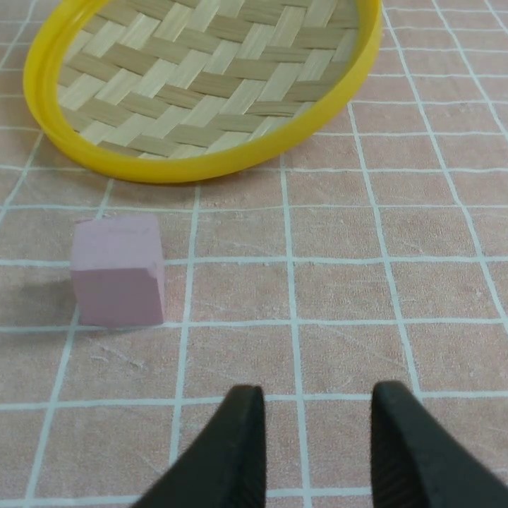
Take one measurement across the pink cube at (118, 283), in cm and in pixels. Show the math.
Real span ≈ 4.8 cm
Edge pixels: (114, 217), (121, 326)
Apparent span = √((121 − 114)² + (326 − 217)²) = 109 px
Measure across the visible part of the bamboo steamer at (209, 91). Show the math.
Real span ≈ 20.4 cm
Edge pixels: (25, 91), (355, 91)
Apparent span = 355 − 25 = 330 px
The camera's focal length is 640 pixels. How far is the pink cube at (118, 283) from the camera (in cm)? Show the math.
Depth = focal length × real span / apparent span = 640 × 4.8 / 109 = 28.2 cm
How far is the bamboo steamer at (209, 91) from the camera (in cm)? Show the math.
Depth = focal length × real span / apparent span = 640 × 20.4 / 330 = 39.6 cm
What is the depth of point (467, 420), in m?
0.251
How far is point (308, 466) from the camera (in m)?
0.235
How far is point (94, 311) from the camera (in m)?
0.275
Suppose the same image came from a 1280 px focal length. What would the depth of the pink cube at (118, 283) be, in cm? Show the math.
Depth = focal length × real span / apparent span = 1280 × 4.8 / 109 = 56.4 cm
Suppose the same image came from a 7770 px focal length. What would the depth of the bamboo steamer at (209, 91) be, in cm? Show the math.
Depth = focal length × real span / apparent span = 7770 × 20.4 / 330 = 480.3 cm
